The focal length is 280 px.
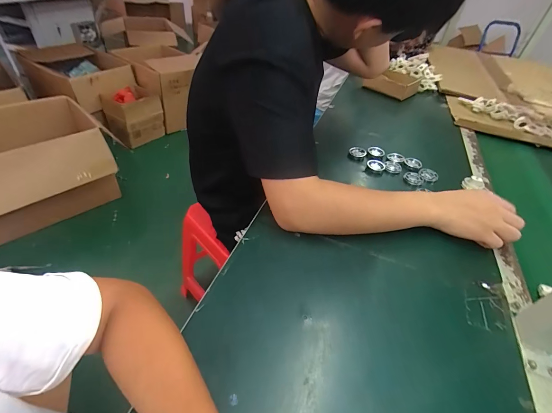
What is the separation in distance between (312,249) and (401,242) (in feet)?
0.489

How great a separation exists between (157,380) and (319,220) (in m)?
0.299

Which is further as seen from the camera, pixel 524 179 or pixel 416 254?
pixel 524 179

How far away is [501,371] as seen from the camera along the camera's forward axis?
0.343m

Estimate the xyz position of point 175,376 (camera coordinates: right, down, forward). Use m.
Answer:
(-0.089, 0.151, 0.251)

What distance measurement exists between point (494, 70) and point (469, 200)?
1.483 m

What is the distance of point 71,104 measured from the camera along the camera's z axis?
55.51 inches

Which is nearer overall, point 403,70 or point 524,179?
point 524,179

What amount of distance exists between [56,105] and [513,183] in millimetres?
1981

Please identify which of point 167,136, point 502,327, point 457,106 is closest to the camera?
point 502,327

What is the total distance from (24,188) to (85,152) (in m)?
0.301

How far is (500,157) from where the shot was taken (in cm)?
88.3

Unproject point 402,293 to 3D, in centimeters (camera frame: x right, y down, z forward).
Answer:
(18.5, 12.7, 41.5)

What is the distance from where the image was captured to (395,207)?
451mm

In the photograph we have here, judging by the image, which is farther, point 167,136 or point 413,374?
point 167,136

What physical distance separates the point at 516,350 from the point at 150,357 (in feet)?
1.437

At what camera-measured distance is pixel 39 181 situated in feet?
4.145

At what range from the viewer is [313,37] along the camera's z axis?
54.2 centimetres

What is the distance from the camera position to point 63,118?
1.424 meters

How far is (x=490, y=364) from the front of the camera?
1.148 feet

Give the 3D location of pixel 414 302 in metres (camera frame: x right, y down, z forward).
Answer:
(0.198, 0.138, 0.407)

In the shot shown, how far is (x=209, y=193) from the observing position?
27.72 inches

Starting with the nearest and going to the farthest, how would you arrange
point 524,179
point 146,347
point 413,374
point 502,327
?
1. point 146,347
2. point 413,374
3. point 502,327
4. point 524,179
